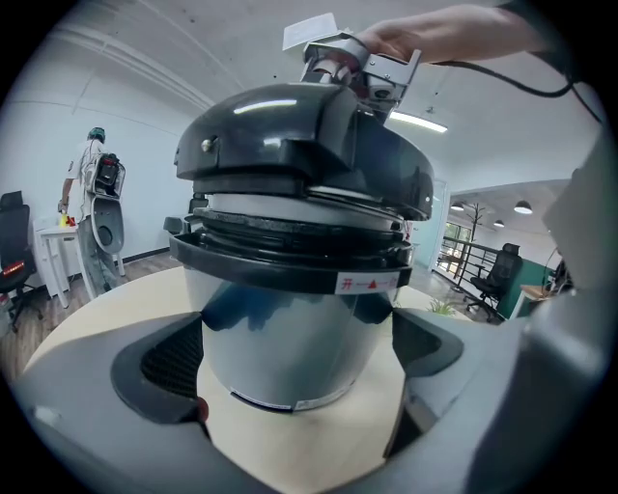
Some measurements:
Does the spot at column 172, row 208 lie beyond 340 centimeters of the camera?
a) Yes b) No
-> b)
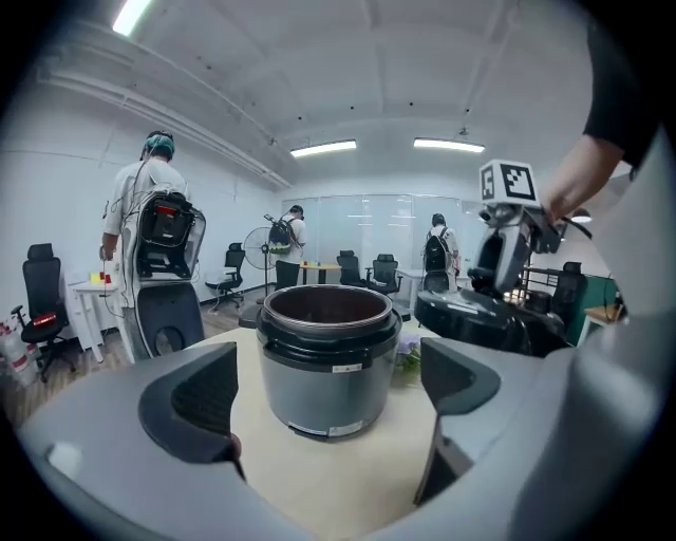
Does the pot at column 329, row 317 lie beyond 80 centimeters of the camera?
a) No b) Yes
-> a)
